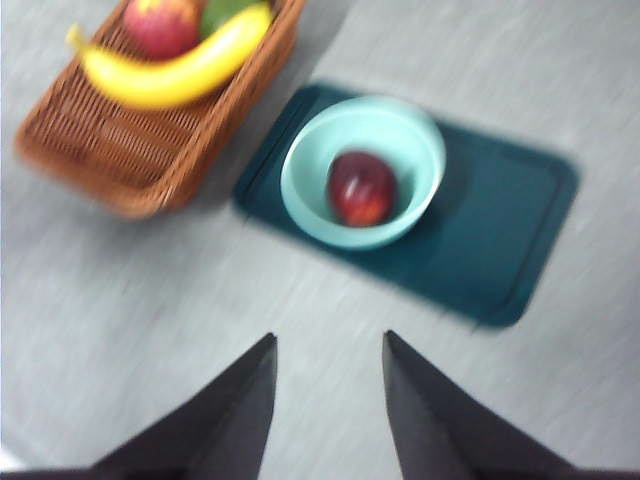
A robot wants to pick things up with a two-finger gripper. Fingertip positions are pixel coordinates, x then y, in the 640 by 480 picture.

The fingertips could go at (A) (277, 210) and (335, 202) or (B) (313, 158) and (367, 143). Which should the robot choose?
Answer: A

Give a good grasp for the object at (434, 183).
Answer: [[279, 206], [335, 190]]

